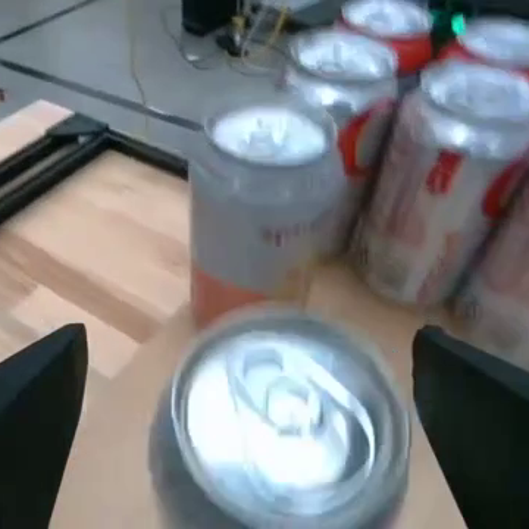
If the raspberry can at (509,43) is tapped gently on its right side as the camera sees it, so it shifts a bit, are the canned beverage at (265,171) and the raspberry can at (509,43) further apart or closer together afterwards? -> Closer together
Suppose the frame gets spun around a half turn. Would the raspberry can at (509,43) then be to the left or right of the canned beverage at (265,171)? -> Left
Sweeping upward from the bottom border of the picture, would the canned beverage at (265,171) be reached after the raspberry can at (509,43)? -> No
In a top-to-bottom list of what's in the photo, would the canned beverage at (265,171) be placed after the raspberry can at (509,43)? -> Yes
